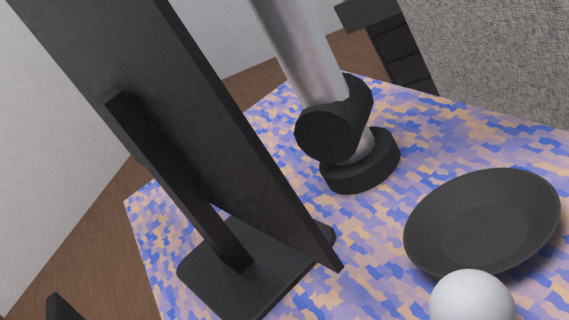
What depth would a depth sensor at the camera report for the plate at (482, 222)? Approx. 54.9 cm.
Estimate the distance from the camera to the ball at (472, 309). Approx. 40.7 cm.
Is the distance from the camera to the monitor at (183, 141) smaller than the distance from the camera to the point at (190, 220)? Yes.
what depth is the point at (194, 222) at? Approx. 66.2 cm.
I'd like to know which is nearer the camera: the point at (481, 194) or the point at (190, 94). The point at (190, 94).
